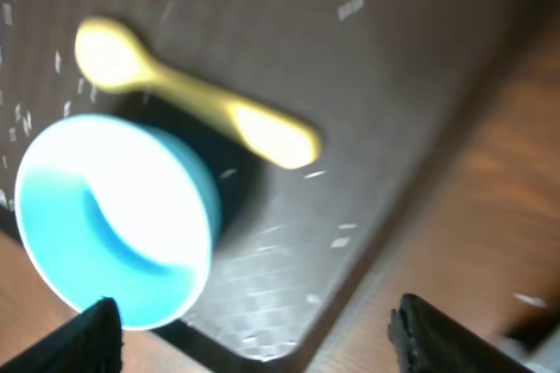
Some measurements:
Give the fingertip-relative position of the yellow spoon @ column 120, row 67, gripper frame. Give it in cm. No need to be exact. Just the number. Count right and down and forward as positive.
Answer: (-8, -4, 17)
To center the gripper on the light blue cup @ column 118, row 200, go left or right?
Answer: left
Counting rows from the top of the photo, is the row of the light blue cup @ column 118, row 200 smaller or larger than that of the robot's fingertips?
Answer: smaller
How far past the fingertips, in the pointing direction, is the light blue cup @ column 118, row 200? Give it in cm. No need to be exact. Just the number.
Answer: 15
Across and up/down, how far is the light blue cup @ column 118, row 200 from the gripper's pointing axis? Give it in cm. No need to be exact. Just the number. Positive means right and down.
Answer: (-9, 4)
